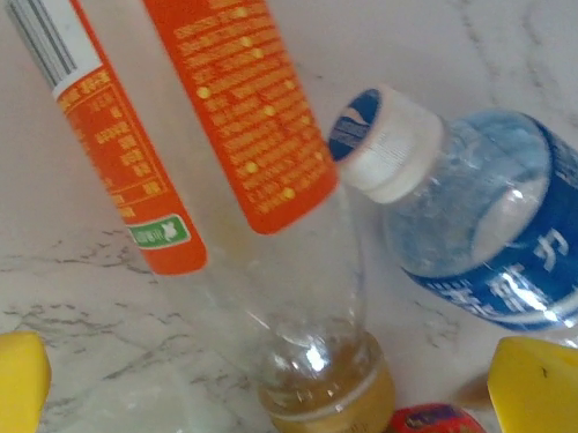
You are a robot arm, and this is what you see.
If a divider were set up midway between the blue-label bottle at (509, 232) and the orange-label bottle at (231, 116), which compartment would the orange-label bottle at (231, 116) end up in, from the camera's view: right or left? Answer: left
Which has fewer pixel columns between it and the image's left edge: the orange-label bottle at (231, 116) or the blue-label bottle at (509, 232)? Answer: the orange-label bottle
